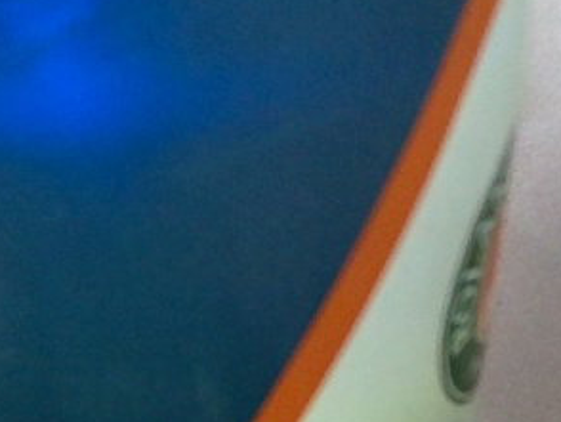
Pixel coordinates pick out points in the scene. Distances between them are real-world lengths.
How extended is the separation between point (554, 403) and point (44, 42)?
17.5 cm

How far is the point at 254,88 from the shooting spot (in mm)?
63

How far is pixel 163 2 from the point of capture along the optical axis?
0.196ft

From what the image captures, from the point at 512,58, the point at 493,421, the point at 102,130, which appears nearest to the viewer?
the point at 102,130

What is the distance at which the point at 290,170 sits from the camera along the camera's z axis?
0.217 ft

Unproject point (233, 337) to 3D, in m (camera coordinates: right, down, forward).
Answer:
(-0.004, 0.012, 0.070)

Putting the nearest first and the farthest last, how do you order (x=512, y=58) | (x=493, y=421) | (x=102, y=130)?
(x=102, y=130)
(x=493, y=421)
(x=512, y=58)

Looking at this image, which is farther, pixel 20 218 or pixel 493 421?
pixel 493 421

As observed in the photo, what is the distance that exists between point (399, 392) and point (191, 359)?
2.3 cm

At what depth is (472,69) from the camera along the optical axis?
0.230ft

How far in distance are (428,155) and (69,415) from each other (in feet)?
0.14

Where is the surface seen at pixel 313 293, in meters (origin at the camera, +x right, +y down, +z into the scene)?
(0.003, 0.008, 0.070)

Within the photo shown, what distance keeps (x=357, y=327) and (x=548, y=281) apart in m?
0.17

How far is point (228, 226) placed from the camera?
6.7 cm

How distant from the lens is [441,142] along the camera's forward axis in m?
0.07

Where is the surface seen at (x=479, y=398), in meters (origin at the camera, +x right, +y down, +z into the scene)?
(0.055, 0.051, 0.198)

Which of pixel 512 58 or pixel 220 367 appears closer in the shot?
pixel 220 367

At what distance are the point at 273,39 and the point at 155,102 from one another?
0.43 inches

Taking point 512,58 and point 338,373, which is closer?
point 338,373

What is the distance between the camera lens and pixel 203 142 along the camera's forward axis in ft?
0.21

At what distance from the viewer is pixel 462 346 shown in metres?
0.09

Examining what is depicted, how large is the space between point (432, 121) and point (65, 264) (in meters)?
0.04

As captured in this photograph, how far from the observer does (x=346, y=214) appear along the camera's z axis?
0.07 meters
